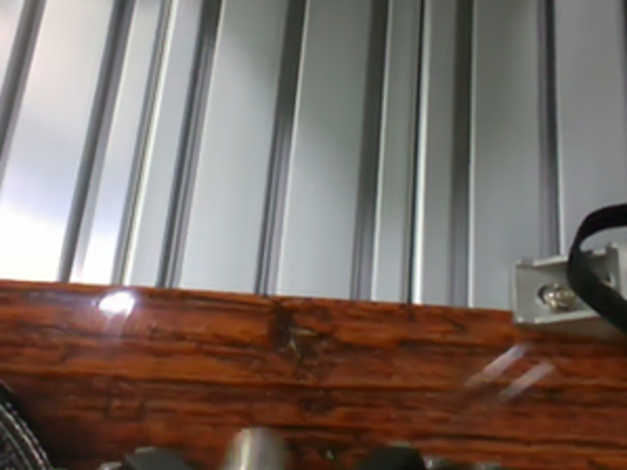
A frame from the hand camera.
> depth check: the surface at (173, 280) beyond the surface at (623, 13)? Format: JSON
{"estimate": false}
> I'd like the distance from the camera to the surface at (523, 204). Report lengths in mm. Format: JSON
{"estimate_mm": 418}
> From the camera, how far is the surface at (273, 259)? Report lengths in mm. Format: JSON
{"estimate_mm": 394}
> From this vantage point, how far off is the surface at (466, 305)? Report lengths in mm. Format: JSON
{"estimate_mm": 397}
